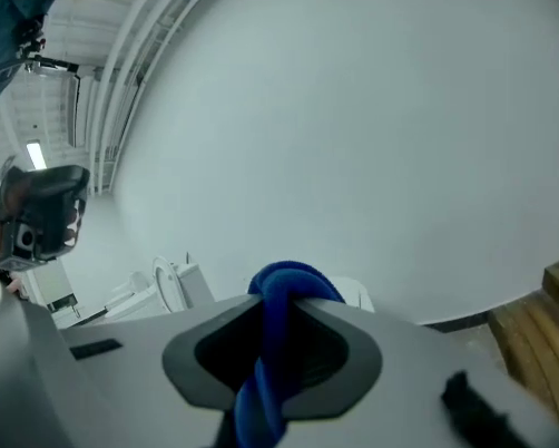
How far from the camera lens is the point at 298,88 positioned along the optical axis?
59.2 centimetres

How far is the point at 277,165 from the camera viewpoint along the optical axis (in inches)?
29.52

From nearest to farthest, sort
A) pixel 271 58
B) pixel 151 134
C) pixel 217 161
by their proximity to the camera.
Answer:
pixel 271 58 < pixel 217 161 < pixel 151 134

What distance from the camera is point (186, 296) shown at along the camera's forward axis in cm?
69.6

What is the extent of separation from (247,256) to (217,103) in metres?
0.954

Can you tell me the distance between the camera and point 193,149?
40.45 inches

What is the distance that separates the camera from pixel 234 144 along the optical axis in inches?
33.05

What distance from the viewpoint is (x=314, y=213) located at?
0.728 m

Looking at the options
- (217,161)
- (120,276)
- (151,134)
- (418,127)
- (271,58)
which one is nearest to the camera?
(418,127)

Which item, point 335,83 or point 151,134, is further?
point 151,134

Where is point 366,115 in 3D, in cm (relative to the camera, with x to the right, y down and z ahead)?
(32.6, -39.3, 51.1)

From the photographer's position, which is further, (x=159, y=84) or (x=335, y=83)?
(x=159, y=84)

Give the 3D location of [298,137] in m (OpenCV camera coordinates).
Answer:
(0.086, -0.368, 0.664)

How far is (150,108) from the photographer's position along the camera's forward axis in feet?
3.997

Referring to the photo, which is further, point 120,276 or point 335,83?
point 120,276

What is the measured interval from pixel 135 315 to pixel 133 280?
3.683 feet

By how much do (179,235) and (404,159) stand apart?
5.434ft

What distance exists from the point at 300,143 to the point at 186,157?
891 mm

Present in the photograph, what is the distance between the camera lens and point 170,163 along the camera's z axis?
3.963 feet

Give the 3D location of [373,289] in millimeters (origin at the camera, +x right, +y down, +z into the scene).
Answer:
(422, 295, 684)

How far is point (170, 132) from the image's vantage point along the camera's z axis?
3.674ft

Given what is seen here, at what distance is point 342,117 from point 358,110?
2.52 inches

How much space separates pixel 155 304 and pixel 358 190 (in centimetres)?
183.0
